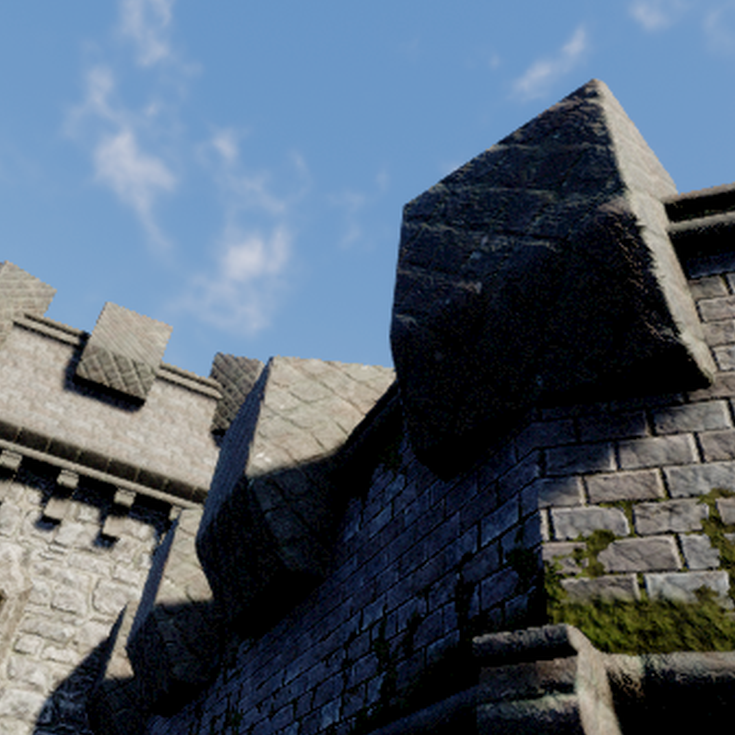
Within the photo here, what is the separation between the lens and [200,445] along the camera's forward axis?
13232 mm

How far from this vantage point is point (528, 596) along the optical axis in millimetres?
2674

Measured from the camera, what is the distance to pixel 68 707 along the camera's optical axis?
999cm

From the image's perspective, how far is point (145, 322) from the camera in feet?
45.1

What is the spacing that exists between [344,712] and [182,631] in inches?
153

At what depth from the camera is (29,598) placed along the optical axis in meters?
10.6

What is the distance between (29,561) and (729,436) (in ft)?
36.5

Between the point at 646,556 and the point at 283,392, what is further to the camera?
the point at 283,392

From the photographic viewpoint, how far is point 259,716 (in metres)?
4.97

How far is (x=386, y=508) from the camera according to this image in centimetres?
429

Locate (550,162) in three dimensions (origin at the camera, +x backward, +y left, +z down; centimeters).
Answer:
(-375, -93, -104)

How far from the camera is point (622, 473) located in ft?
9.32

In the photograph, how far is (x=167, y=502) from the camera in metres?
12.3

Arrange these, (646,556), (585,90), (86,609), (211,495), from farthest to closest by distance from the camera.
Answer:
(86,609)
(211,495)
(585,90)
(646,556)

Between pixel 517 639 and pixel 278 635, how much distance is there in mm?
3467

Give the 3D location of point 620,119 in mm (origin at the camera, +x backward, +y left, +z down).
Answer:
(-3883, -1327, -1302)

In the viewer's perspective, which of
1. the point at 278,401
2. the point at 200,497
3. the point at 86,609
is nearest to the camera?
the point at 278,401

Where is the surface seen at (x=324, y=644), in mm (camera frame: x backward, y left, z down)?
(-4350, 279, 1773)

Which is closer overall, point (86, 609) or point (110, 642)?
point (110, 642)

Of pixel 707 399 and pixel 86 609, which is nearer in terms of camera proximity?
pixel 707 399

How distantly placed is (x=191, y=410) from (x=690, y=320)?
11673 millimetres

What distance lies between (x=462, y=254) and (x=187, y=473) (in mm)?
10078

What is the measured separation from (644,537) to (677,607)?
0.29 meters
